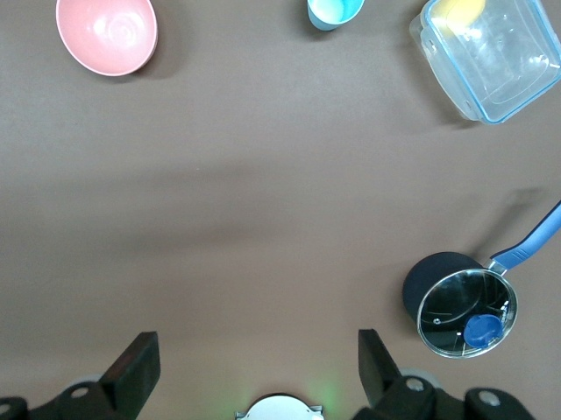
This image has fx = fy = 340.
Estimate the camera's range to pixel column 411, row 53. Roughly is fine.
532 mm
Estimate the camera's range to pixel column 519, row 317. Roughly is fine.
666 mm
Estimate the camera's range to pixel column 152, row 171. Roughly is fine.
574 mm
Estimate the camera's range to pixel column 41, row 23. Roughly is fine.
511 mm
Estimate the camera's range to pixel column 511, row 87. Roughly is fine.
506 mm
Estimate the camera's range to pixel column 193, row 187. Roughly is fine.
583 mm
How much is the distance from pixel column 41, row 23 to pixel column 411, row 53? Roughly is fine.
571 mm
